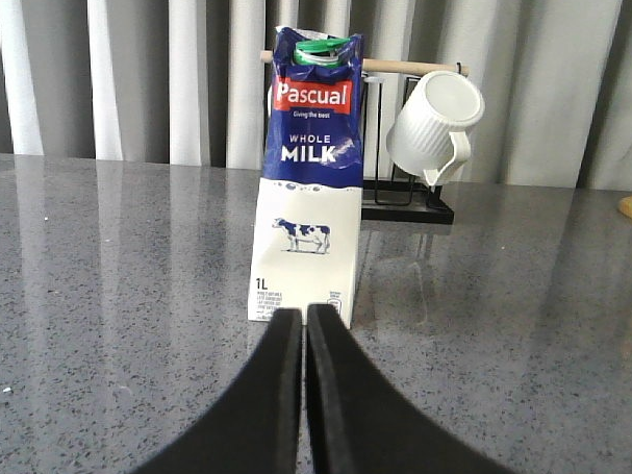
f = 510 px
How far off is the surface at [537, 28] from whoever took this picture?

29 inches

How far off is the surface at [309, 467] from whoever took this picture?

10 inches

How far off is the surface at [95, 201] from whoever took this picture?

23 inches

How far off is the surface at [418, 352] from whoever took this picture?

14 inches

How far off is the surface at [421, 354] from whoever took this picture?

14 inches

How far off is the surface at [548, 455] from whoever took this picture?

11 inches

